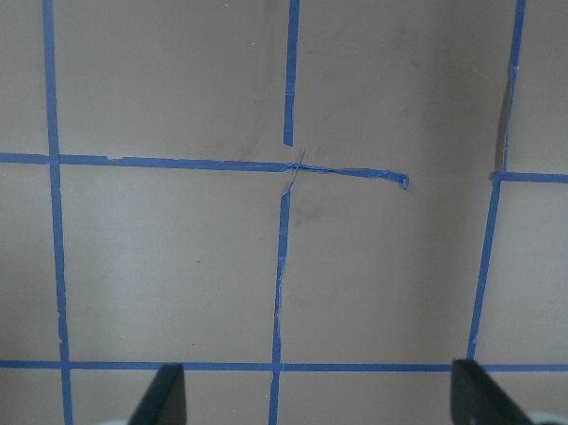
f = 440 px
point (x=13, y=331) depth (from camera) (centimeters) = 48.7
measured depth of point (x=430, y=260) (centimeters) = 50.4
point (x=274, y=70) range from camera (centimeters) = 45.2
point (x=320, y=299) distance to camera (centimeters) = 50.5
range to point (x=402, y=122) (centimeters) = 47.1
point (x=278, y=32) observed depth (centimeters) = 44.5
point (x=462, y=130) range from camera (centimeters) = 47.7
